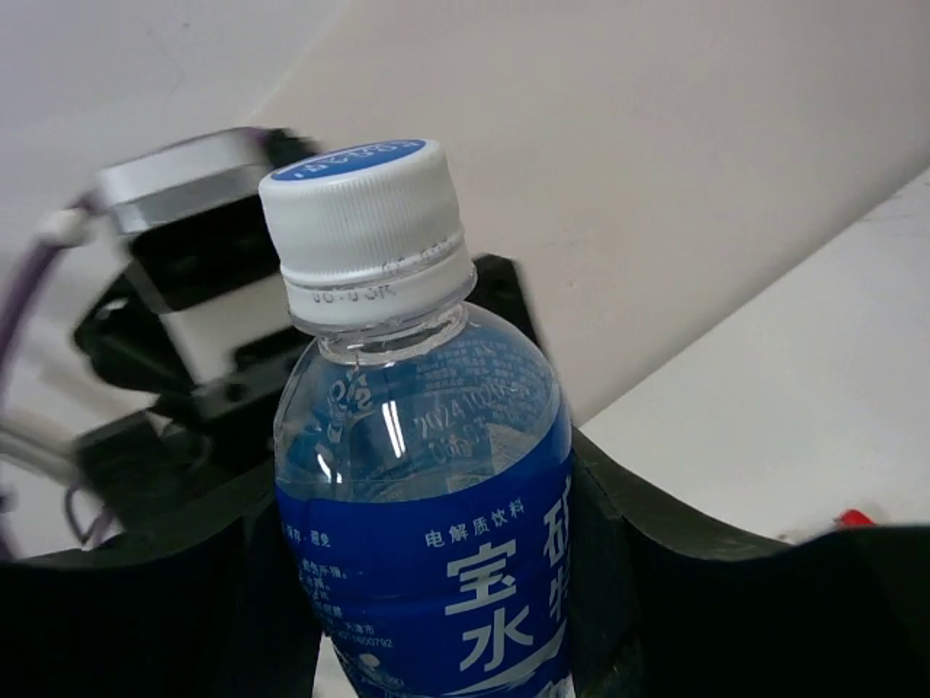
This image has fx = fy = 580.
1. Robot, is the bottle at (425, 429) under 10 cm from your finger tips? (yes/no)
Yes
